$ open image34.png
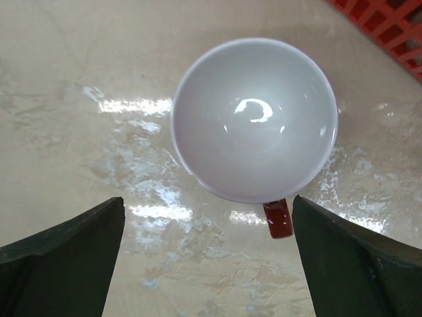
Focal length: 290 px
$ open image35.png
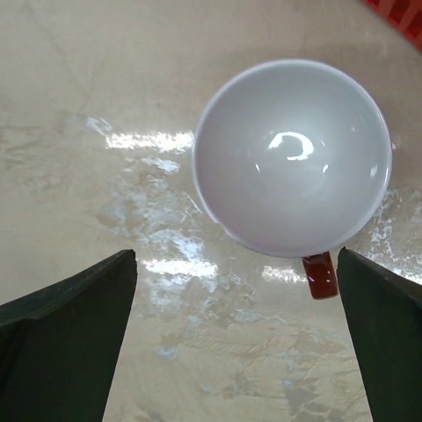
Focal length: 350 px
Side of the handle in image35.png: right.
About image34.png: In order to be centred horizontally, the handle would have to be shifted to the left.
